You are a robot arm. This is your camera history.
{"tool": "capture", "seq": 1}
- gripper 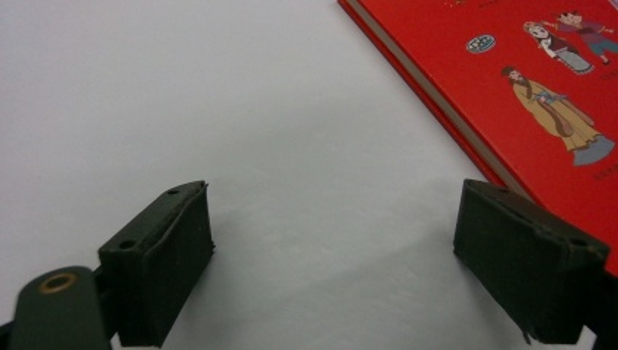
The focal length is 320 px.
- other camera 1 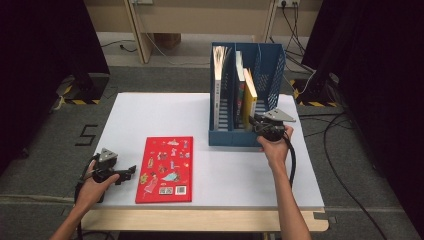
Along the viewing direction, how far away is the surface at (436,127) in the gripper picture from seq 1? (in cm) 12.5
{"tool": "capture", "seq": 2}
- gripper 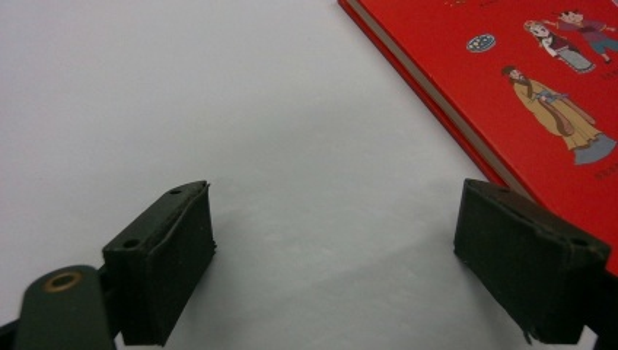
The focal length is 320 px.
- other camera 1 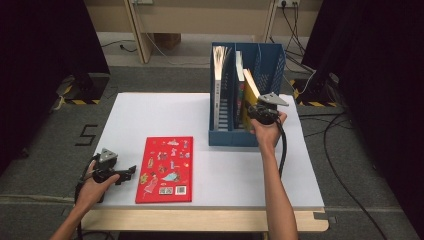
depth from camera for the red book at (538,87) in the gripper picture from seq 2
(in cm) 11.7
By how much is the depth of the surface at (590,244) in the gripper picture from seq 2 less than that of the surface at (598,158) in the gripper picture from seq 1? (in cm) 4.5
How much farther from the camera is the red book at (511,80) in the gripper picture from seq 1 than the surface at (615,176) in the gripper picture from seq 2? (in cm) 2.1
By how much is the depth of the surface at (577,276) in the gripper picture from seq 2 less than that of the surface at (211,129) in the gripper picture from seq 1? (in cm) 6.8
